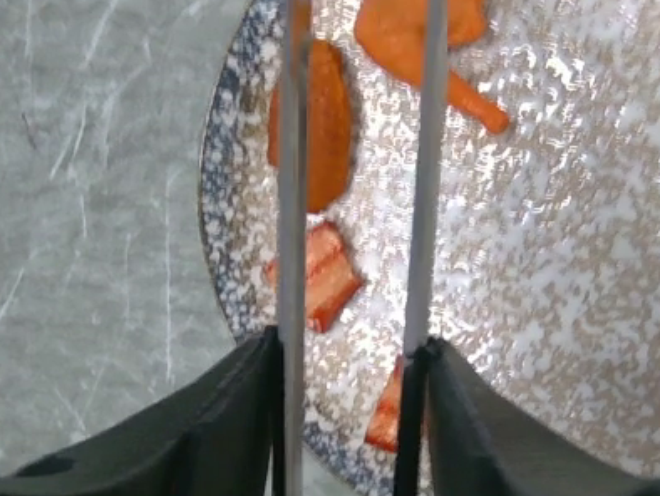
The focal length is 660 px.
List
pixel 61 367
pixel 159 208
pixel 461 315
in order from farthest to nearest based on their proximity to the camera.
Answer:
pixel 61 367 > pixel 159 208 > pixel 461 315

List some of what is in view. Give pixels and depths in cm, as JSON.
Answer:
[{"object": "plate", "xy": [649, 233], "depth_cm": 22.7}, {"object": "food", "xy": [322, 133], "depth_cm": 25.3}]

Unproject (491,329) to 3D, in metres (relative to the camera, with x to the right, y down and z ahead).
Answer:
(0.063, 0.031, 0.249)

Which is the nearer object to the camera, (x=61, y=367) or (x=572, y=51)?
(x=572, y=51)

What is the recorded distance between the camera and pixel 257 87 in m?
0.270

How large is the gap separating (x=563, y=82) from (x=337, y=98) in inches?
3.30

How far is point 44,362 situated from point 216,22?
189 mm

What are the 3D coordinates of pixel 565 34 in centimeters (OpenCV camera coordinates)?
(8.5, -7.7, 23.3)

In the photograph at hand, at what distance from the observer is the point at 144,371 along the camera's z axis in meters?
0.318

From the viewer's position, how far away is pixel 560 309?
9.42 inches

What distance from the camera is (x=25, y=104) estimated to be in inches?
13.06

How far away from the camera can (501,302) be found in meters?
0.247

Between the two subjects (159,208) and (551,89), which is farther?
(159,208)

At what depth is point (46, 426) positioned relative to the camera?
342mm

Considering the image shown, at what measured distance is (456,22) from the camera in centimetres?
23.4

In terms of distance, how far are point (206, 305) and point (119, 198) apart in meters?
0.066

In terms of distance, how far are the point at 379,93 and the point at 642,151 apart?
10.0 cm

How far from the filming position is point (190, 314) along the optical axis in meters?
0.306
